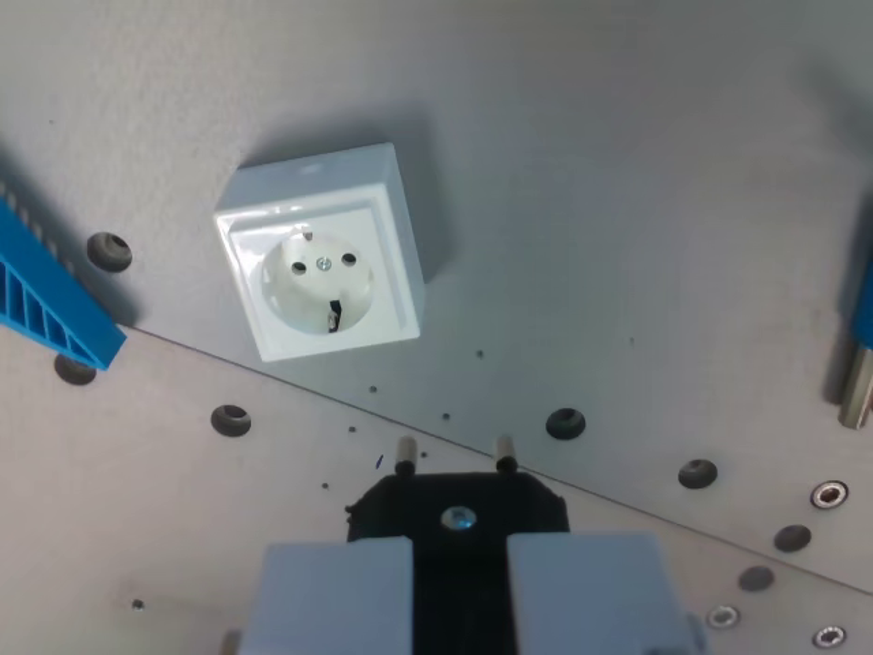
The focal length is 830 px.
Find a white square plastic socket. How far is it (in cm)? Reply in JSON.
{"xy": [314, 228], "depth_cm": 28.2}
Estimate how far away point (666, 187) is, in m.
0.326
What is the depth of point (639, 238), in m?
0.336
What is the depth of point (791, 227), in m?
0.334
